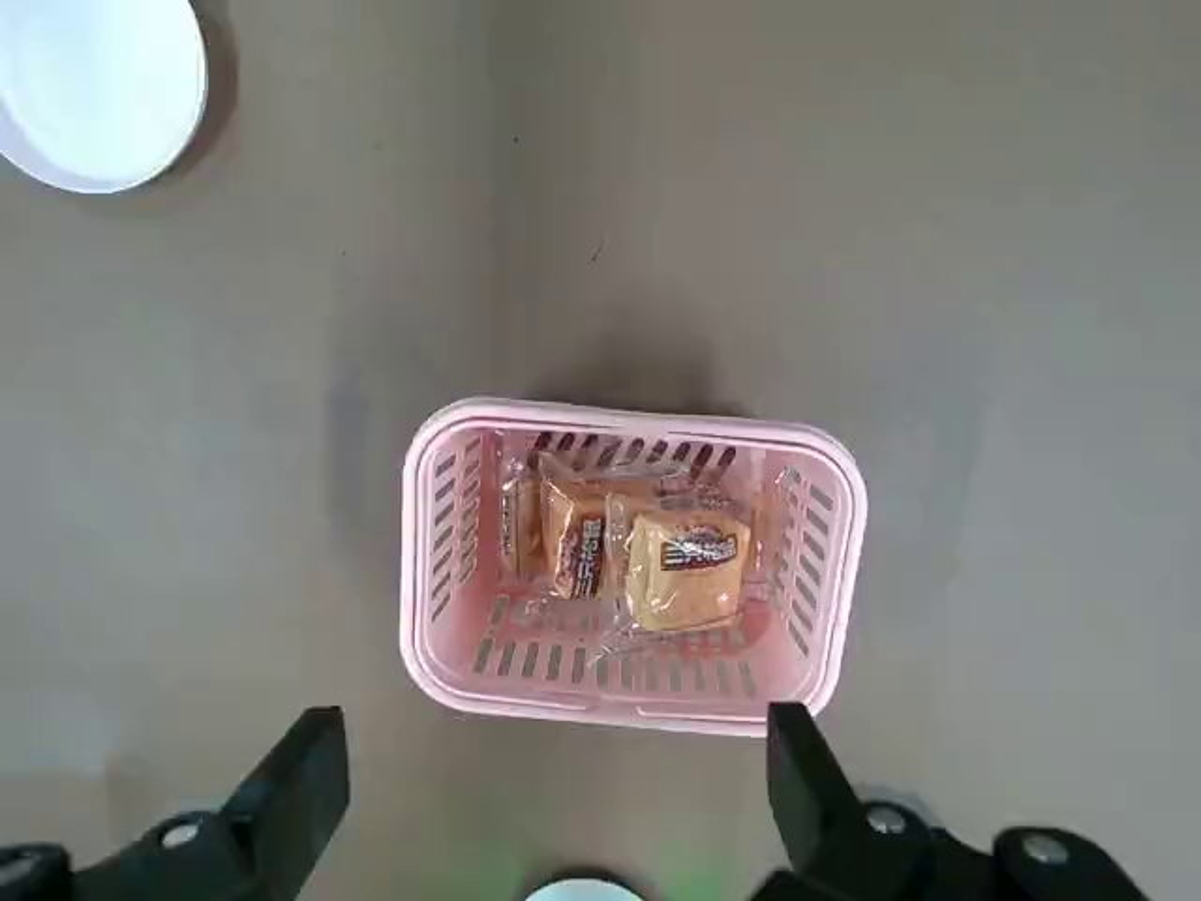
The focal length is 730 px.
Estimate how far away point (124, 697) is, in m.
0.64
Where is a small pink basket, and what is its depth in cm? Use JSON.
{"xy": [440, 562], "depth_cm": 47.5}
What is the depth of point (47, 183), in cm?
53.6
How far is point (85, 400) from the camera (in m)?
0.58
